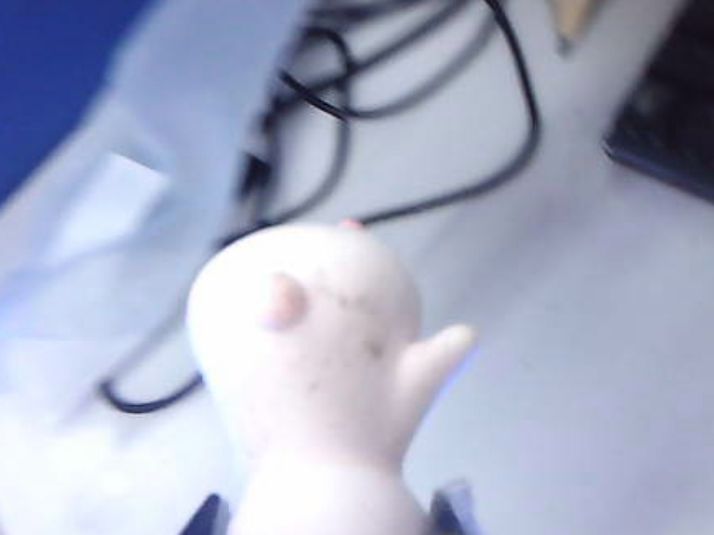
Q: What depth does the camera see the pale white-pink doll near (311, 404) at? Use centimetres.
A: Estimated at 9.4 centimetres.
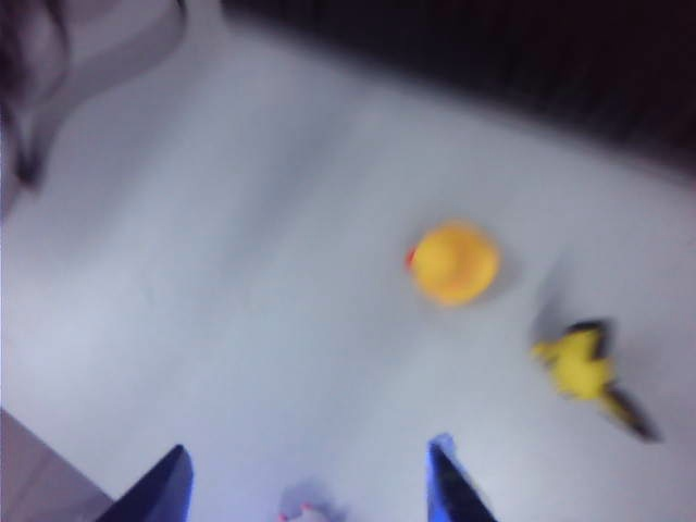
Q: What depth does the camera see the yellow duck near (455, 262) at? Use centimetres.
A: Estimated at 27.7 centimetres.
